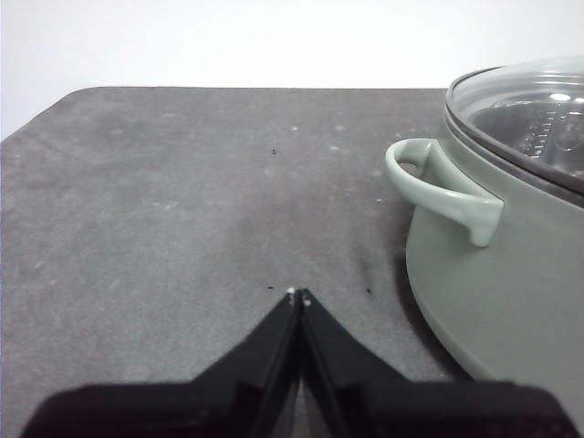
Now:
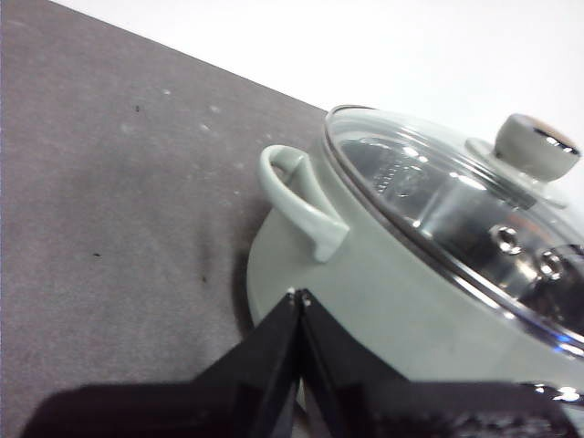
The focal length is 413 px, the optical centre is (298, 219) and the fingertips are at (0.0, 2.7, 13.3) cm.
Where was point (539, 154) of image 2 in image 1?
out of view
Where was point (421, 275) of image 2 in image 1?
out of view
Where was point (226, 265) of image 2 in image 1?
[387, 272]
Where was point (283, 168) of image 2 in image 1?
[413, 161]
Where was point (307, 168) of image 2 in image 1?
[438, 154]
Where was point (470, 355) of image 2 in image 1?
out of view
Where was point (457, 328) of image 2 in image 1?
out of view
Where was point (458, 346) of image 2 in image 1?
out of view
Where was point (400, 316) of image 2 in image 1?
out of view
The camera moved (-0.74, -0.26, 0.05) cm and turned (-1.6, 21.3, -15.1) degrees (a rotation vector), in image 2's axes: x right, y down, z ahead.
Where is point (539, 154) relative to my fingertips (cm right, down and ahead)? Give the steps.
In image 1: out of view, so can't triangulate
Estimated depth ≈ 23.7 cm
Right of the camera = (x - centre x) * depth / focal length = (539 - 298) * 23.7 / 413 = 13.8 cm
Down from the camera = (y - centre y) * depth / focal length = (154 - 219) * 23.7 / 413 = -3.7 cm
From the fingertips = (right, down, depth) - fingertips = (13.8, -3.7, 23.7) - (0.0, 2.7, 13.3) = (13.8, -6.4, 10.4) cm
Would the fingertips close on that exact spot? no
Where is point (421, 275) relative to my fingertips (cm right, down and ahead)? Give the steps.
In image 1: out of view, so can't triangulate
Estimated depth ≈ 18.2 cm
Right of the camera = (x - centre x) * depth / focal length = (421 - 298) * 18.2 / 413 = 5.4 cm
Down from the camera = (y - centre y) * depth / focal length = (275 - 219) * 18.2 / 413 = 2.5 cm
From the fingertips = (right, down, depth) - fingertips = (5.4, 2.5, 18.2) - (0.0, 2.7, 13.3) = (5.4, -0.2, 4.9) cm
Would the fingertips close on that exact spot? no
